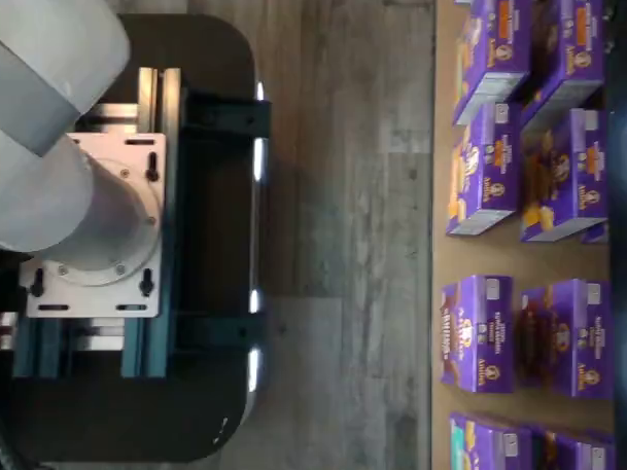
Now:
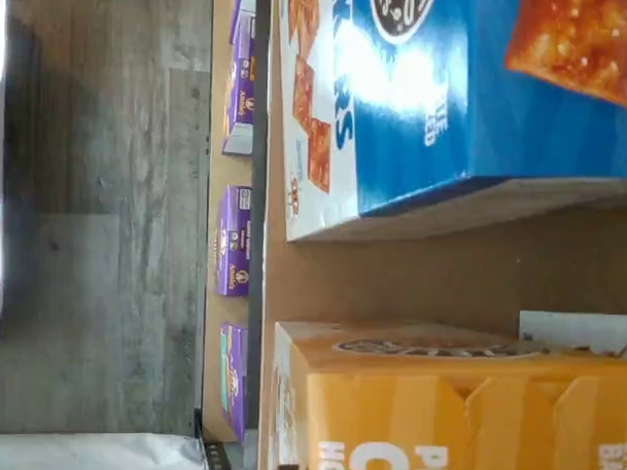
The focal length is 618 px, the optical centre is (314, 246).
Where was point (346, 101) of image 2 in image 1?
out of view
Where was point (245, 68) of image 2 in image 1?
[489, 153]
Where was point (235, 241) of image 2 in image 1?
[483, 333]
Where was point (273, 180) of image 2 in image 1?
out of view
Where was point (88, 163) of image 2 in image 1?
[312, 247]
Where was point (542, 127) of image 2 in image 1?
out of view
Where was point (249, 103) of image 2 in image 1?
[494, 189]
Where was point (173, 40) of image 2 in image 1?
[391, 126]
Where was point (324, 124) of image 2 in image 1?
out of view
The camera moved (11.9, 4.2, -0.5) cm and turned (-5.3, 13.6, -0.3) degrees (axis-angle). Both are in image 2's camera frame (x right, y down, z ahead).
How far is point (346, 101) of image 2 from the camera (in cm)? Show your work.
Same point in image 1: out of view, so can't triangulate
Depth ≈ 21.1 cm
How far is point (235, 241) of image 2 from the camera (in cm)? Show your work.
Same point in image 1: (483, 333)
Lens distortion: small
Without the rotation = (483, 333) rotated by (5.3, -13.6, 0.3) degrees = (331, 273)
Disparity in x = 331 - 235 = 96 px
Pixels from centre = 331 - 314 = 17 px
Depth = (focal length × move right - pixels from centre × move ahead) / disparity = (618 × 11.9 - 17 × (-0.5)) / 96 = (7354.2 - (-8.5)) / 96 = 7362.7 / 96 = 76.7 cm
